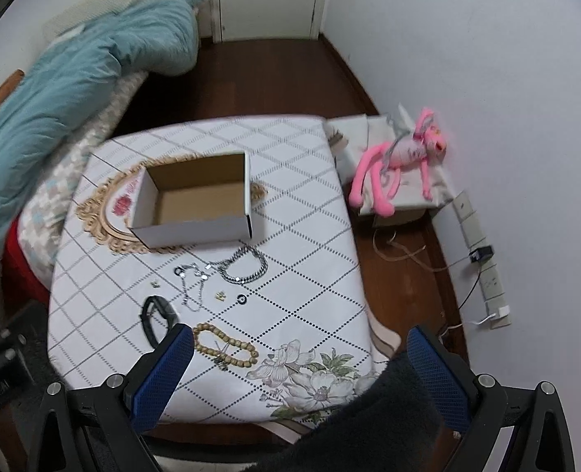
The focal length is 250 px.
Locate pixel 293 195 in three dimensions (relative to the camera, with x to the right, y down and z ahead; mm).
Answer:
(4, -69, 433)

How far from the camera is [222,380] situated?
29.4 cm

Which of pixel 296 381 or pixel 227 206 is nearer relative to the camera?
pixel 296 381

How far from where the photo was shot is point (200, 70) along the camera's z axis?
1435 mm

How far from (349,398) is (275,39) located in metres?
2.460

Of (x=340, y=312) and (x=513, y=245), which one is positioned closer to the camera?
(x=340, y=312)

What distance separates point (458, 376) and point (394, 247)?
894mm

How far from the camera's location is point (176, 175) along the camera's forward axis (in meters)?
0.395

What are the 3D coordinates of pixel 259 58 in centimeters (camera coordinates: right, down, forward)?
(-23.8, -131.6, 153.9)

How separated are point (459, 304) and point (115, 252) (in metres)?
0.972

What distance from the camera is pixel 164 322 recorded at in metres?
0.323

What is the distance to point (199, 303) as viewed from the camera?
0.341 m

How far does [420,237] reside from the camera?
919mm

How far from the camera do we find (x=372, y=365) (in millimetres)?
315

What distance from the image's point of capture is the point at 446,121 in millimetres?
672

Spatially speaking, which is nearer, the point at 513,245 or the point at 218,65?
the point at 513,245

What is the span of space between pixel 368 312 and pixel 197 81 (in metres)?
1.662

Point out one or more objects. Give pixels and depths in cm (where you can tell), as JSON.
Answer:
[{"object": "wooden bead bracelet", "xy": [224, 346]}, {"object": "silver chain bracelet", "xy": [244, 265]}, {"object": "black band", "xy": [158, 317]}, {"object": "pink plush toy", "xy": [401, 158], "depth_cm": 78.0}, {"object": "white diamond-patterned table", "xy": [314, 270], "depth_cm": 37.5}, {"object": "open white cardboard box", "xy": [195, 203], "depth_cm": 41.2}]
